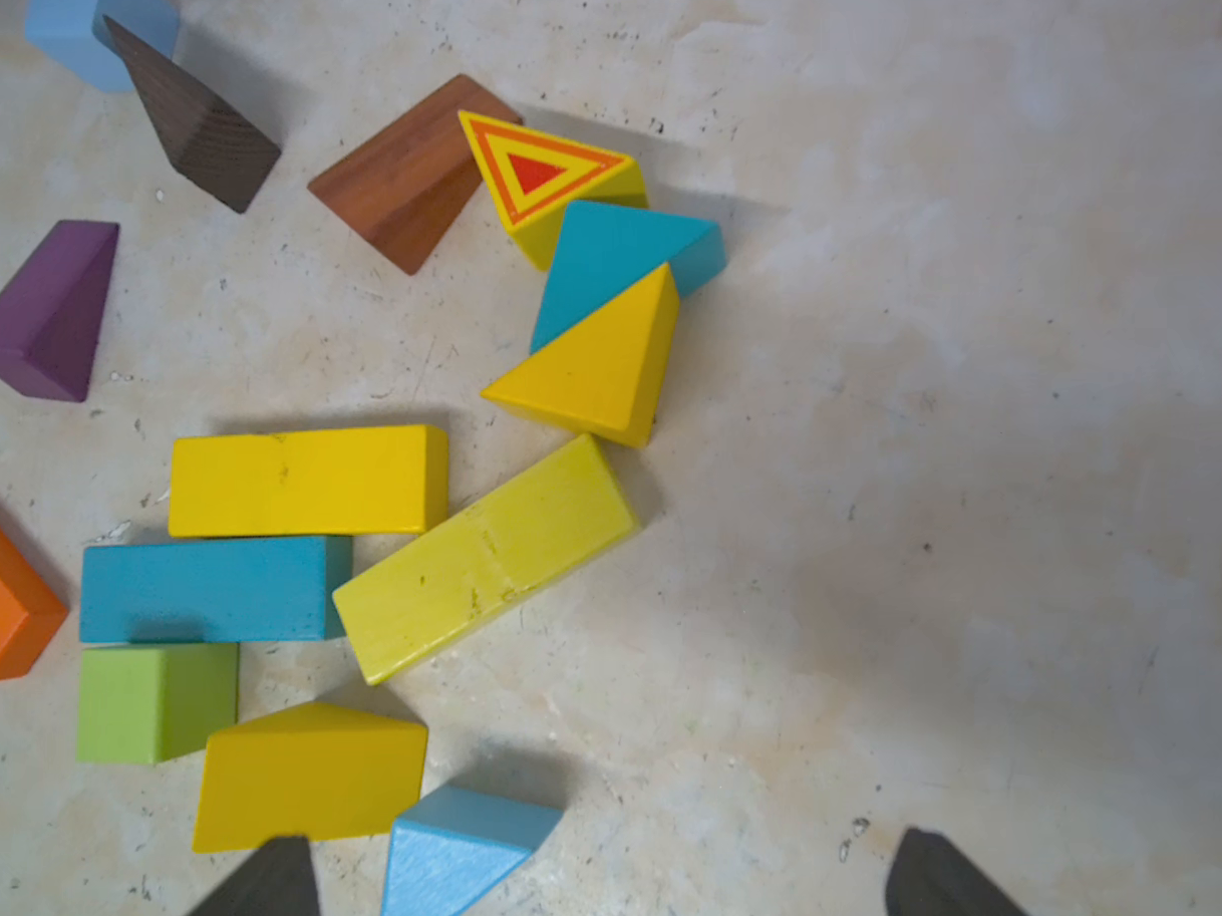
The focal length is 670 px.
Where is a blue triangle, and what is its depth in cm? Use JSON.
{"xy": [449, 870], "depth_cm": 16.5}
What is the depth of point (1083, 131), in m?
0.175
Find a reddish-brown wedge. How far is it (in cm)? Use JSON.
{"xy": [402, 177], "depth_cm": 20.2}
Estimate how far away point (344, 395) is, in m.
0.220
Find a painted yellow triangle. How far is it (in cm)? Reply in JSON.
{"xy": [545, 172], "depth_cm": 18.0}
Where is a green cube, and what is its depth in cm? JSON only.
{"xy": [157, 703], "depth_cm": 18.9}
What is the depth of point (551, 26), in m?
0.216
